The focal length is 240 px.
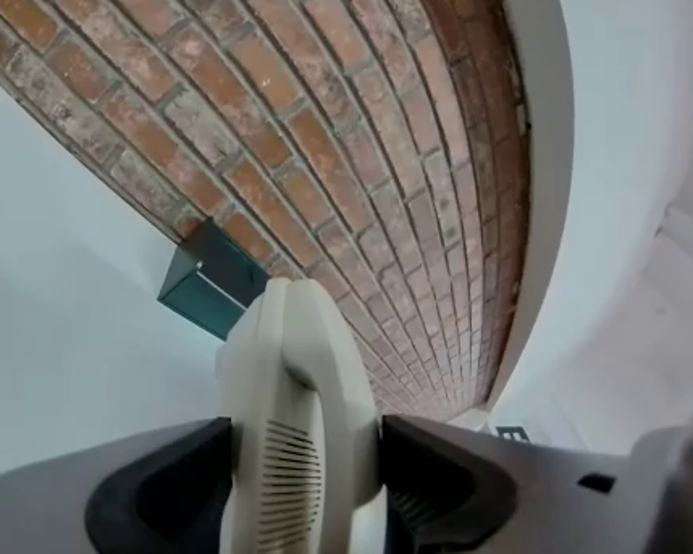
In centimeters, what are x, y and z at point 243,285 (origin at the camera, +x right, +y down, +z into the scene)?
(-15.1, 1.1, 33.6)

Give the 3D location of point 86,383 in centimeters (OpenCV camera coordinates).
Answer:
(-21.9, 8.8, 12.6)

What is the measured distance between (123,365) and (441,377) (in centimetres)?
136.2

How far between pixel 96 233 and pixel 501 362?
177.9 cm

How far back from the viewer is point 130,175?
26.1 cm

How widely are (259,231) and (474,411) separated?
289.8cm

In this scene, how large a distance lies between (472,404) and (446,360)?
160.8 cm

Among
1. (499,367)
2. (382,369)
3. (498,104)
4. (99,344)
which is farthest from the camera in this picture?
(499,367)

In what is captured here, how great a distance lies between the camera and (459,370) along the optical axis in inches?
49.31

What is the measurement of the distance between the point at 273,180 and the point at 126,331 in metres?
0.293

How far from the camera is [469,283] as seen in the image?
735mm

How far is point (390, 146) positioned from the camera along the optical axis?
1.295ft

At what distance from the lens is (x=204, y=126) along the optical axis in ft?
0.900

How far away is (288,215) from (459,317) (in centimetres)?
71.9

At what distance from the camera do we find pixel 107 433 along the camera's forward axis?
0.393 feet

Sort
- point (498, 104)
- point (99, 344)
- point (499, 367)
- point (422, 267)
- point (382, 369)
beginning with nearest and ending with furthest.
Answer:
point (99, 344) → point (498, 104) → point (422, 267) → point (382, 369) → point (499, 367)

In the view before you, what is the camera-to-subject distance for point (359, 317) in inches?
25.31

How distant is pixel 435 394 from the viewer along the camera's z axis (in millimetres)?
1423

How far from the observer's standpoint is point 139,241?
0.270m

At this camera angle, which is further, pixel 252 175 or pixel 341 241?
pixel 341 241

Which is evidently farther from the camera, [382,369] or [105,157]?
[382,369]

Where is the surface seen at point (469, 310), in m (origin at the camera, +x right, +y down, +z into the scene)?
(0.443, 0.115, 0.845)

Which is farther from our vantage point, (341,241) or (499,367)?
(499,367)
